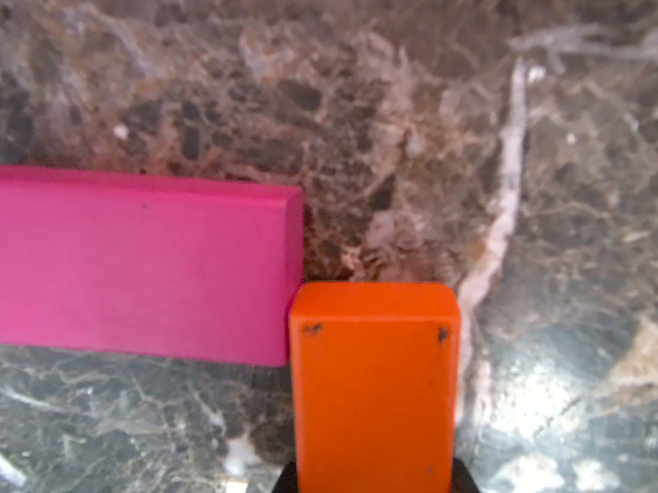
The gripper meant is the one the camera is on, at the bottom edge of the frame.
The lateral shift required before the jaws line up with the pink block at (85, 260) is 5 cm left.
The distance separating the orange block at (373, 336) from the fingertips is 4 cm.
